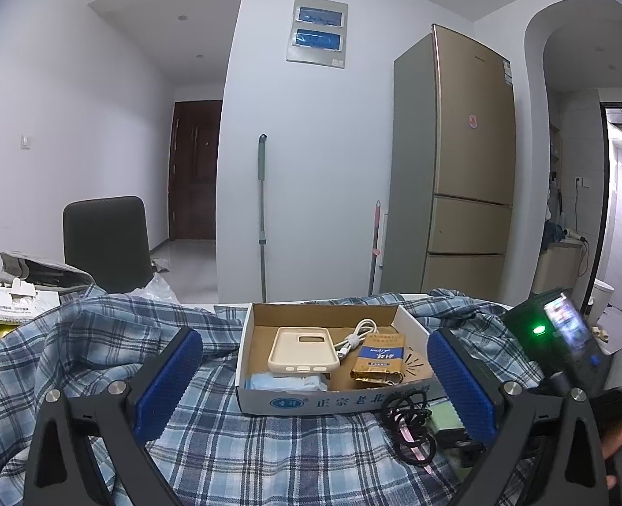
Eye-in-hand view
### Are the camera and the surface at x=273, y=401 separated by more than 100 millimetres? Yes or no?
Yes

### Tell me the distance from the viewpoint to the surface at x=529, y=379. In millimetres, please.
260 millimetres

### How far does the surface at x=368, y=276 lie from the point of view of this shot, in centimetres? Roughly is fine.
158 centimetres

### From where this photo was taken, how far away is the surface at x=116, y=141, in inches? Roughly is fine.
78 inches

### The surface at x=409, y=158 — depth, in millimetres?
1224 millimetres

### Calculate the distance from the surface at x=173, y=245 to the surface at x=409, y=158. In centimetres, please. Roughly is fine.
351 centimetres

